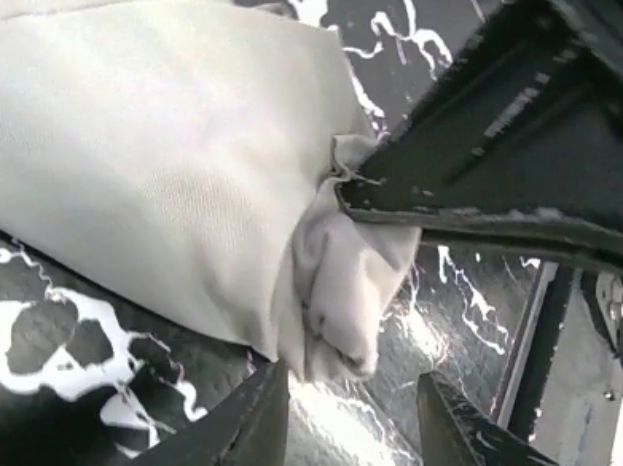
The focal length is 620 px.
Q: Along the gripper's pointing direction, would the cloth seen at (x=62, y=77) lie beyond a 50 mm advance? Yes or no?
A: no
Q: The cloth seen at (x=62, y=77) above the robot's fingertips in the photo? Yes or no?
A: yes
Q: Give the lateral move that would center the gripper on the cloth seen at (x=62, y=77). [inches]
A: left: 2.2 in
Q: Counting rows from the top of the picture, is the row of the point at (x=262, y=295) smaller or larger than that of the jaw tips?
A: smaller
